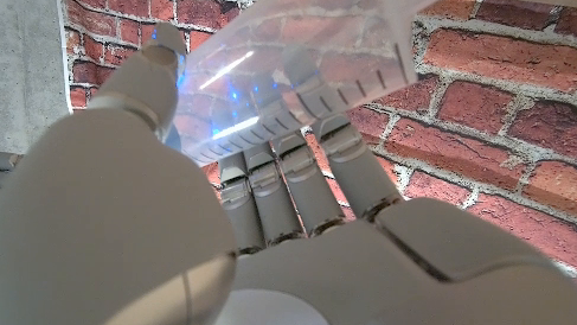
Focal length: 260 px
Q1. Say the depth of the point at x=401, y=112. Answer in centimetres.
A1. 48.5 cm

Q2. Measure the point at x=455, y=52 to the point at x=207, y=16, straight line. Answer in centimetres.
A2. 51.9 cm

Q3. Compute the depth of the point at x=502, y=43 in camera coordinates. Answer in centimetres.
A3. 44.6 cm

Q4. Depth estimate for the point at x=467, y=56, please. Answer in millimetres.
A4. 457 mm

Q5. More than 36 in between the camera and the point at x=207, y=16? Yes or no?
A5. no

